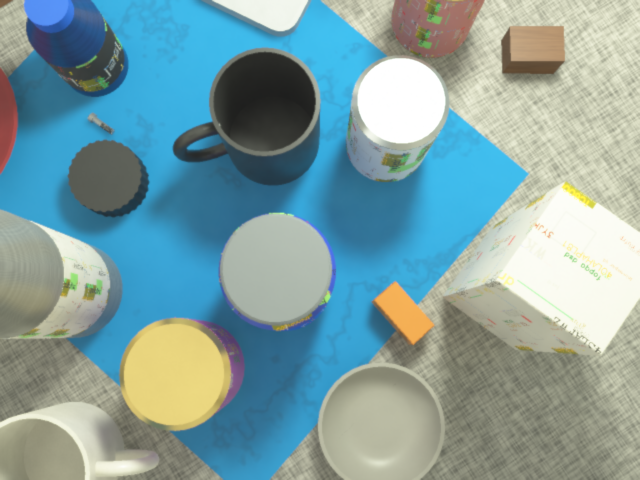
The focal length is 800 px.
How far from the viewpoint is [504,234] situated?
0.548 meters

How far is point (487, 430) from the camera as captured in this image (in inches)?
24.87

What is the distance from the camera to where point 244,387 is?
63.3 centimetres

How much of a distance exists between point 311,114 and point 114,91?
167 millimetres

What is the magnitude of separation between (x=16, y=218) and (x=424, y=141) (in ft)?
0.859

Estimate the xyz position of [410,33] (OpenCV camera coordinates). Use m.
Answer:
(0.071, -0.163, 0.630)

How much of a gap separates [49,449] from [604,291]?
0.432 metres

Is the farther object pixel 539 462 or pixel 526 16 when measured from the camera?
pixel 526 16

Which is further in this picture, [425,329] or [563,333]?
[425,329]

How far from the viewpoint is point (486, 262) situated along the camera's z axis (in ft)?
1.764

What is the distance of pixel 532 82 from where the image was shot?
66.5 cm

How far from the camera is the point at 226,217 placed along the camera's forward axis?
2.130 feet

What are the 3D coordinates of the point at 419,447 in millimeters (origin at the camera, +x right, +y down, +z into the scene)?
(77, 161, 619)

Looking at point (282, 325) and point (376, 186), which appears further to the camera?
point (376, 186)

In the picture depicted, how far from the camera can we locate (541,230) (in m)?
0.454

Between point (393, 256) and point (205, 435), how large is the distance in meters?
0.206

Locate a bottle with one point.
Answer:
(77,44)

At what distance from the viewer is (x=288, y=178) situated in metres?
0.635

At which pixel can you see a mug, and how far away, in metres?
[58,450], 0.624 metres
